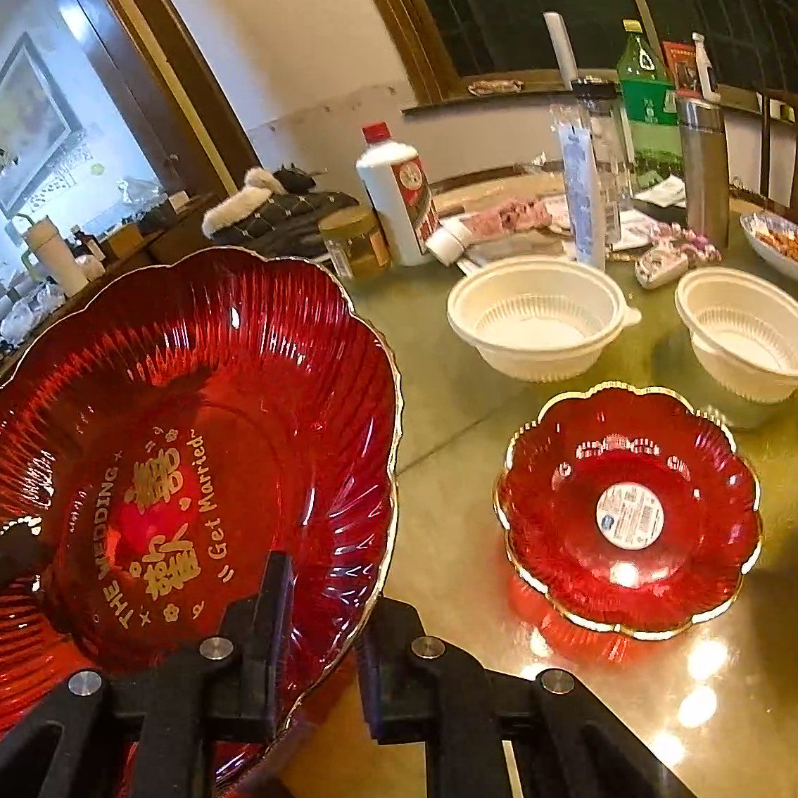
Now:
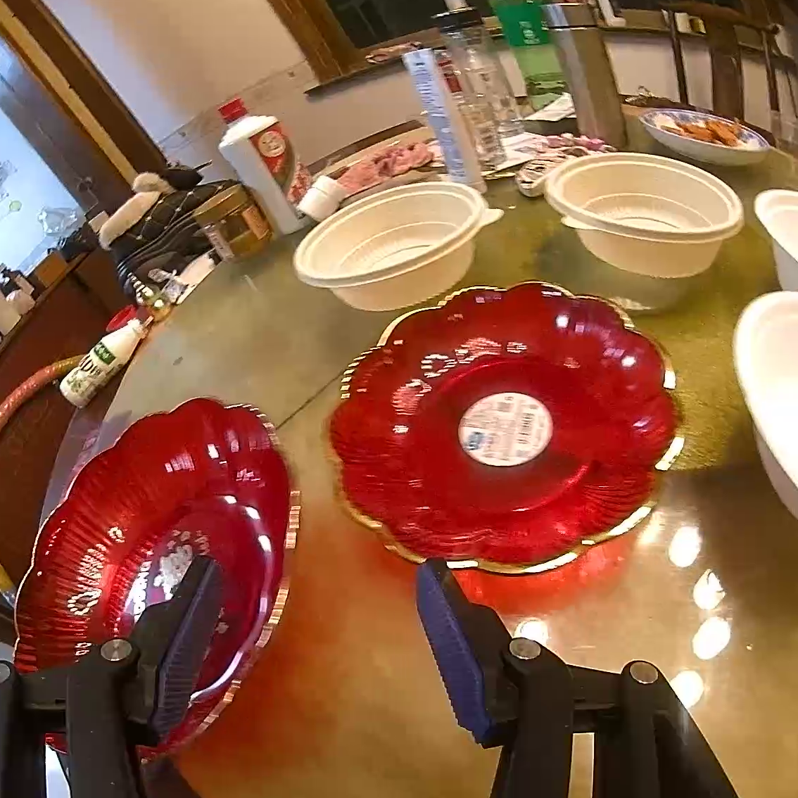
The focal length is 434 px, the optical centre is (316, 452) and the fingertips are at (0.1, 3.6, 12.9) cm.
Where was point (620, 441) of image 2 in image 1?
[714, 544]
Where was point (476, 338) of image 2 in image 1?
[615, 433]
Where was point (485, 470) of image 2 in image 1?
[612, 548]
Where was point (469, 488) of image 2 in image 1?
[601, 562]
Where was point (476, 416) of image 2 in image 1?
[609, 501]
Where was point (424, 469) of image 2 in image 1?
[567, 538]
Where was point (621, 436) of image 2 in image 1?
[715, 540]
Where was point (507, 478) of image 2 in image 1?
[626, 558]
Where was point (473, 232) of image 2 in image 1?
[618, 331]
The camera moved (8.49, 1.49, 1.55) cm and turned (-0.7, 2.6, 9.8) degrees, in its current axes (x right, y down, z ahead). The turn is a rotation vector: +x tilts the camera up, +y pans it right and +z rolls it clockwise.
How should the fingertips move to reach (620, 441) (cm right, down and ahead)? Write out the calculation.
Match in image 1: (714, 544)
Lens distortion: too large to triangulate
Estimated depth ≈ 14.9 cm
Right of the camera ≈ 12.7 cm
Down from the camera ≈ -0.5 cm
From the fingertips = (right, down, depth) − fingertips = (12.7, -0.5, 14.9) − (0.1, 3.6, 12.9) = (12.6, -4.1, 2.0) cm
Would closing now pinch that exact spot? no
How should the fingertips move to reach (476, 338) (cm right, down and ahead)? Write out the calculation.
Match in image 1: (615, 433)
Lens distortion: too large to triangulate
Estimated depth ≈ 21.6 cm
Right of the camera ≈ 8.6 cm
Down from the camera ≈ -6.1 cm
From the fingertips = (right, down, depth) − fingertips = (8.6, -6.1, 21.6) − (0.1, 3.6, 12.9) = (8.5, -9.7, 8.7) cm
Would closing now pinch that exact spot? no
